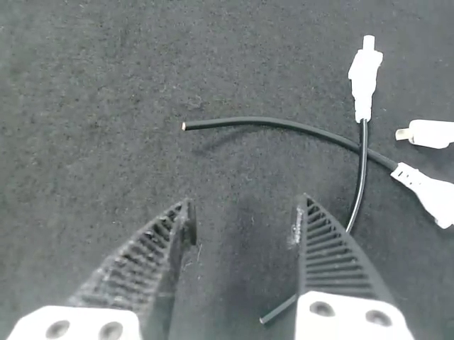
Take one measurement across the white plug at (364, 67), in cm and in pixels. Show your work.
Physical size ~ 4.9 cm
Endpoints: (355, 116), (371, 35)
Apparent size = sqrt((371 - 355)**2 + (116 - 35)**2) = 83 px
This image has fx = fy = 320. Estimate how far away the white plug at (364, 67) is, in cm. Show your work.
Depth = focal length * physical size / apparent size = 320 * 4.9 / 83 = 18.9 cm
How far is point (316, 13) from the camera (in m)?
0.224
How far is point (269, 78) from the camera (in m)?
0.202
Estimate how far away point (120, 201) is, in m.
0.167
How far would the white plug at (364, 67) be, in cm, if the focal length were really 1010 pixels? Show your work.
Depth = focal length * physical size / apparent size = 1010 * 4.9 / 83 = 59.6 cm
